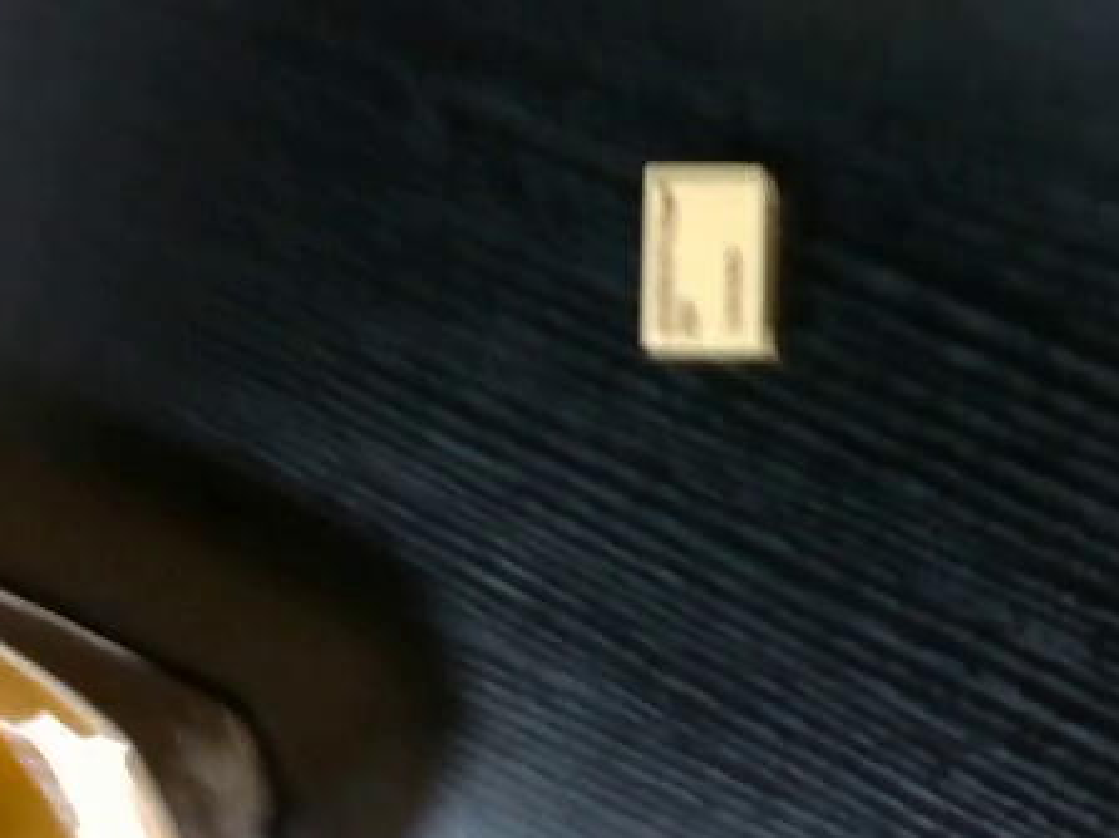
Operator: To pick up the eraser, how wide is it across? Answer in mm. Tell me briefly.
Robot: I'd put it at 25 millimeters.
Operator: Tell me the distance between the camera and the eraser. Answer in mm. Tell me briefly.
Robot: 280 millimeters, roughly.
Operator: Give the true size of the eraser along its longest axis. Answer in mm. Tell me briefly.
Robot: Around 37 millimeters, longest side.
